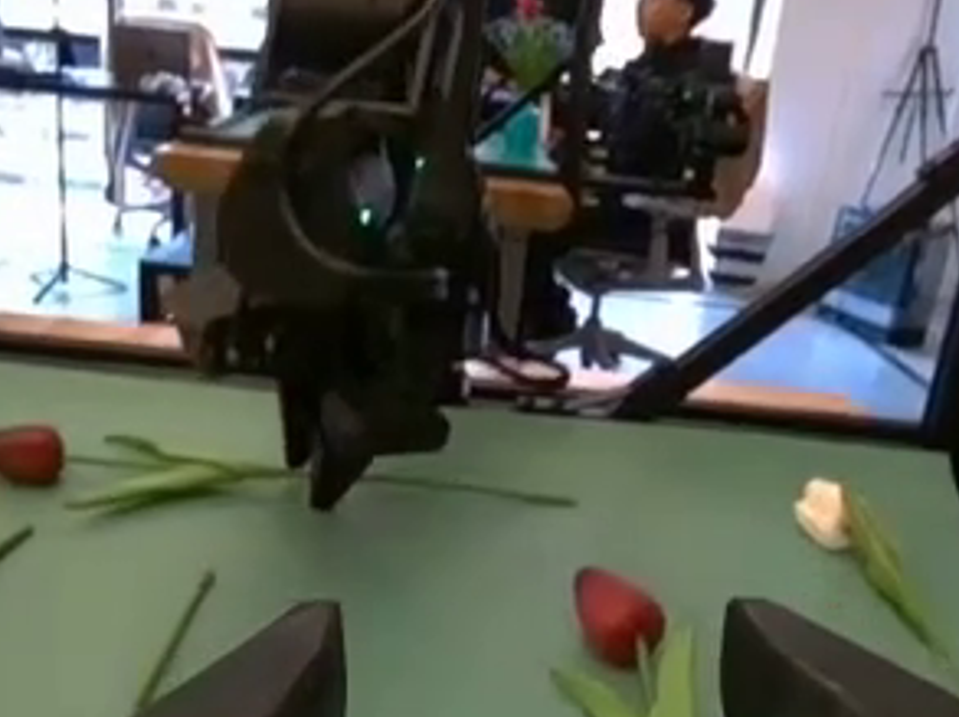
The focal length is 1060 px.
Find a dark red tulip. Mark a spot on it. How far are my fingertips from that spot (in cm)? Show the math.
Where the fingertips would meet: pixel (535, 654), depth: about 11.0 cm
Dark red tulip: pixel (616, 610), depth: about 44.7 cm
Forward = object depth - fingertip depth = 44.7 - 11.0 = 33.7 cm
Right of the fingertips: about 6.6 cm
Down from the fingertips: about 4.0 cm
Total distance = sqrt(forward^2 + right^2 + down^2) = sqrt(33.7^2 + 6.6^2 + 4.0^2) = 34.6 cm
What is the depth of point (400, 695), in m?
0.42
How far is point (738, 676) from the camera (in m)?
0.10
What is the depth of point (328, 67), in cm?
46.7
